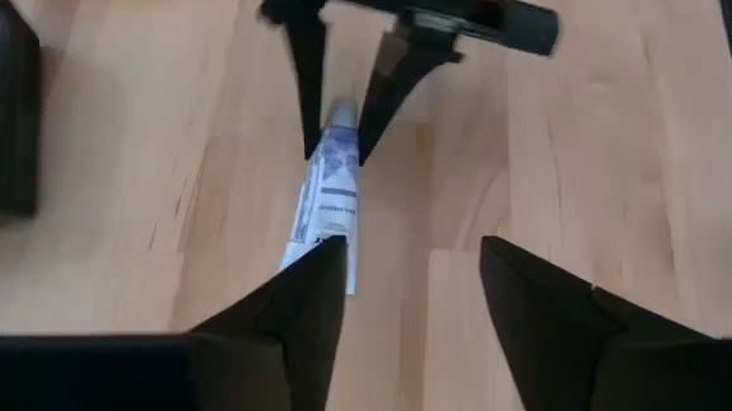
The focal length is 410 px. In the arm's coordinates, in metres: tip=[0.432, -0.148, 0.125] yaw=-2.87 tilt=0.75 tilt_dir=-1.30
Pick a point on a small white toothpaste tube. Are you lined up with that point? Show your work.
Small white toothpaste tube: pixel (326, 219)
Spot straight below the gripper: (397, 309)
Offset right in the image ~ -0.034 m
Offset up in the image ~ 0.034 m
Image right, in the arm's axes = (cos(yaw), sin(yaw)) = (cos(-2.87), sin(-2.87)) = (-0.963, -0.268)
Image up, in the arm's axes = (-sin(yaw), cos(yaw)) = (0.268, -0.963)
Move = offset right * image right + offset up * image up = -0.034 * (-0.963, -0.268) + 0.034 * (0.268, -0.963) = (0.042, -0.024) m
Target = tip + move = (0.432, -0.148) + (0.042, -0.024) = (0.474, -0.172) m
Length of the move = sqrt(0.042**2 + (-0.024)**2) = 0.048 m
Lined up (within 0.02 m)? 0.048 >= 0.02, so no
